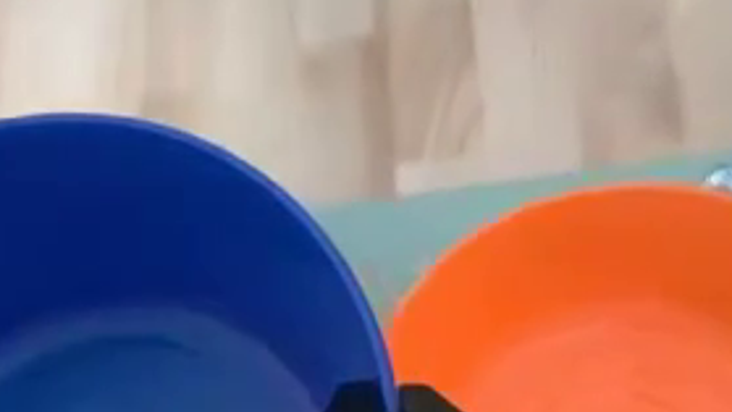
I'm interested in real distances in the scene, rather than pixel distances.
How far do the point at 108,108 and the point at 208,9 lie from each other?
0.264ft

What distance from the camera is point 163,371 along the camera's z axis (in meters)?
0.153

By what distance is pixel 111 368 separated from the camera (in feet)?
0.511

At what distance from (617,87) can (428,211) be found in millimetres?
213

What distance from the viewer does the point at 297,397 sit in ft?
0.475

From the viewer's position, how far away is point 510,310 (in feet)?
0.646

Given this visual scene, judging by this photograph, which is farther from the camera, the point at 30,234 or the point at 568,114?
the point at 568,114

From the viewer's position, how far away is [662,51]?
0.434 m

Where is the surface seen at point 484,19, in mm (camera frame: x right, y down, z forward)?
(61, -96, 458)

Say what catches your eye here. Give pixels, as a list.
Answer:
- orange bowl (678,394)

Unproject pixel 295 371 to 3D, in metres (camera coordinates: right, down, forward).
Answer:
(-0.012, 0.029, 0.145)

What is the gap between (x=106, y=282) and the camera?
0.502 ft

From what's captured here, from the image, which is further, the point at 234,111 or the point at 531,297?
the point at 234,111

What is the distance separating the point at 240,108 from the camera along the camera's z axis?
0.462 meters

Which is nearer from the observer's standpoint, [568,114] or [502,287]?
[502,287]

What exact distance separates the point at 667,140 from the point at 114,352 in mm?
326

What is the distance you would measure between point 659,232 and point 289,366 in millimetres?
93

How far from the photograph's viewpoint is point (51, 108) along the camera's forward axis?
0.485m
